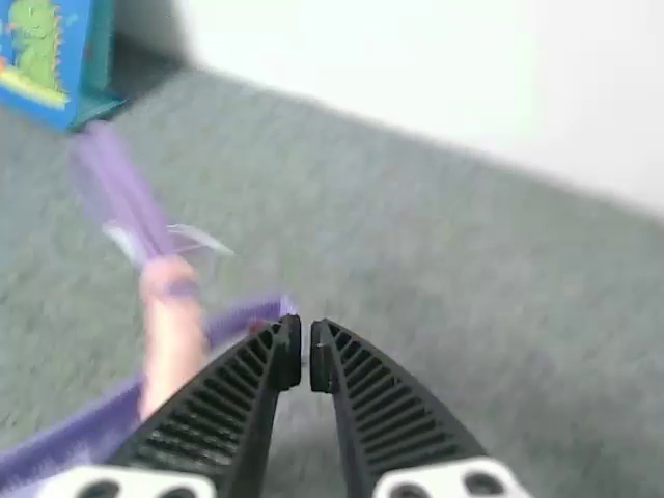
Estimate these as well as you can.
- What's the depth to point (190, 145)? Answer in a sentence.
- Point (190, 145) lies at roughly 20.0 inches from the camera.
- Is point (568, 293) located more distant from the camera compared to point (274, 127)?
- no
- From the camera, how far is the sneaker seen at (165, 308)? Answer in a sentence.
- No sneaker in view, so I can't say.
